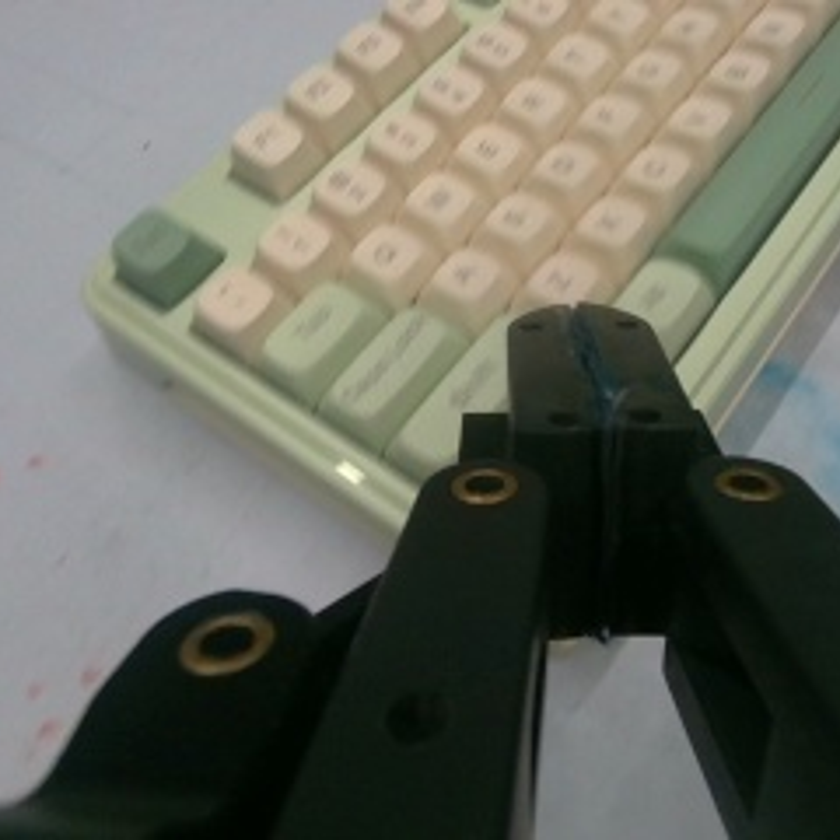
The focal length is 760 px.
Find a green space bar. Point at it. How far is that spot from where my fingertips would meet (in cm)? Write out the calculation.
Where the fingertips would meet: at (566, 388), depth ≈ 10.8 cm
Green space bar: at (715, 236), depth ≈ 16.4 cm
Ahead = object depth - fingertip depth = 16.4 - 10.8 = 5.6 cm
Right of the fingertips ≈ 3.5 cm
Down from the fingertips ≈ -3.5 cm
Distance = sqrt(ahead^2 + right^2 + down^2) = sqrt(5.6^2 + 3.5^2 + (-3.5)^2) = 7.5 cm
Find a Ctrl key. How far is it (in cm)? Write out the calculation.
Location: (169, 257)
Edge pixels: (140, 291), (184, 224)
Size in the image = sqrt((184 - 140)^2 + (291 - 224)^2) = 80 px
True size ≈ 1.8 cm
Depth = focal length * true size / size in the image = 760 * 1.8 / 80 = 17.1 cm
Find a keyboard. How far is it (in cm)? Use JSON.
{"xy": [523, 155], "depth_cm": 18.2}
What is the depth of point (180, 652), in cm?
6.1
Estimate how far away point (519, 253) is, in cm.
16.7
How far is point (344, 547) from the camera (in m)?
0.171
